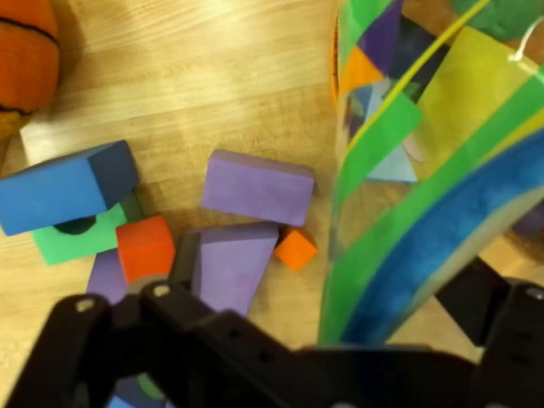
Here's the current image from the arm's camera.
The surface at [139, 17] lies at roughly 29 cm from the camera.
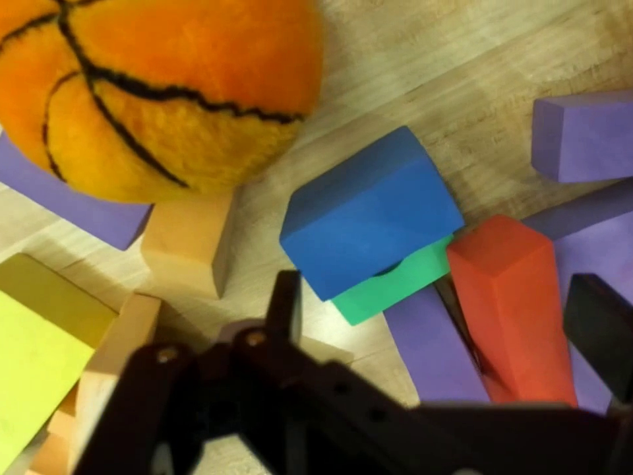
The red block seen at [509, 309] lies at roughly 22 cm from the camera.
